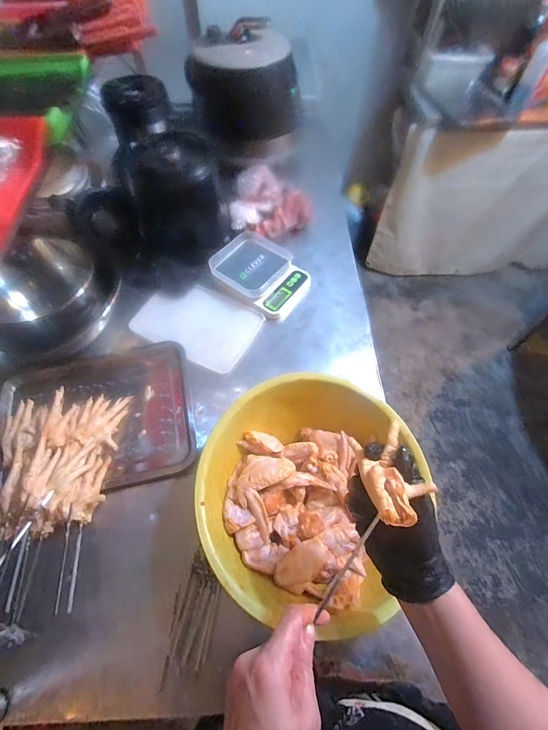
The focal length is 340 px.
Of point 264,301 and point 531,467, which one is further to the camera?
point 531,467

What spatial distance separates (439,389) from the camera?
152.7 cm

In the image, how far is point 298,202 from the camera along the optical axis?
0.832 m

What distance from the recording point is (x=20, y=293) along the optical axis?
0.677m

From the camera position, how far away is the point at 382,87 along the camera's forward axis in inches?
56.92

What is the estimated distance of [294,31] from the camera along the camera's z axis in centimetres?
137.7

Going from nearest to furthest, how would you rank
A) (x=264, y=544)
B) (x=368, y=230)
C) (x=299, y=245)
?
(x=264, y=544) → (x=299, y=245) → (x=368, y=230)

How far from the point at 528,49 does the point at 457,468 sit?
1521mm

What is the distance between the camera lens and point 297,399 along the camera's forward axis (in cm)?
55.1

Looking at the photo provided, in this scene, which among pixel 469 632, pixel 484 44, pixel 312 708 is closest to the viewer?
pixel 312 708

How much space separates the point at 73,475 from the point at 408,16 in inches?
72.63

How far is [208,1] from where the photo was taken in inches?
50.22

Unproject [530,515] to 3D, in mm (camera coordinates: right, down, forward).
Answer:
(971, 571, 1283)

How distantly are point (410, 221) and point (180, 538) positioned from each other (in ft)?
5.610

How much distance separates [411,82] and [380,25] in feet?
0.791

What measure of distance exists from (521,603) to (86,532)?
1373 mm

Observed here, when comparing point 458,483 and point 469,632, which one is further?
point 458,483

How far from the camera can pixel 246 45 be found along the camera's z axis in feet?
2.705

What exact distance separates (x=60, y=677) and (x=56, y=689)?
12 mm

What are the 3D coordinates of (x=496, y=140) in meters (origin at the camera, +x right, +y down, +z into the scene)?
(0.901, -0.910, 1.376)

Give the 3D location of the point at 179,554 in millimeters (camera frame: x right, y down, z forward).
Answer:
(-143, 286, 512)

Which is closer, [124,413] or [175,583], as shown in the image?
[175,583]

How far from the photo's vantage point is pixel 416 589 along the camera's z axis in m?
0.312
